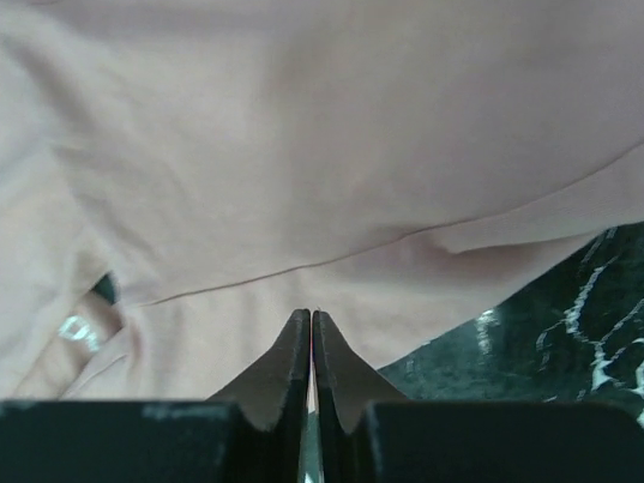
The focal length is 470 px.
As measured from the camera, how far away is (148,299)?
0.215m

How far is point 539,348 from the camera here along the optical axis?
0.176 m

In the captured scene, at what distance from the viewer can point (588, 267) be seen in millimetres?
161

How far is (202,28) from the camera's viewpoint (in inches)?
6.56

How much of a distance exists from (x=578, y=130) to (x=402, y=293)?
0.262 ft

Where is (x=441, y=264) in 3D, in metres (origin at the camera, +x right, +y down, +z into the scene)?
(0.044, 0.008, 0.172)

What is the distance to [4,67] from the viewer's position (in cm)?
18.7

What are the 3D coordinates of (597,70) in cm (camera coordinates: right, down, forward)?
(8.1, -5.0, 13.9)

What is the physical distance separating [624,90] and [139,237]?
0.186 metres

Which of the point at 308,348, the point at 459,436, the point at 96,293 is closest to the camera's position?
the point at 459,436

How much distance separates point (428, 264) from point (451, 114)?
0.175 feet

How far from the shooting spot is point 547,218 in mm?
157

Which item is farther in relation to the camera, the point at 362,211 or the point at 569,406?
the point at 362,211

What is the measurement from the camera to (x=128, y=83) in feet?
0.594

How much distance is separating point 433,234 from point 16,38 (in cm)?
17.5

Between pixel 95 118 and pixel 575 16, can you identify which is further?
pixel 95 118

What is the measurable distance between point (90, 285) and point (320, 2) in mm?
165

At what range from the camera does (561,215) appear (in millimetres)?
155

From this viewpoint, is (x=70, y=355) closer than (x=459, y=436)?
No

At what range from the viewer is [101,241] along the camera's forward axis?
210 millimetres

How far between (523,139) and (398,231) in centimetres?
5.2

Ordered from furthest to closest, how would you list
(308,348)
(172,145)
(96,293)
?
(96,293) → (172,145) → (308,348)

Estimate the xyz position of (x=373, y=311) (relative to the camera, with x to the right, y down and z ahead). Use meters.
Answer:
(0.020, 0.028, 0.185)
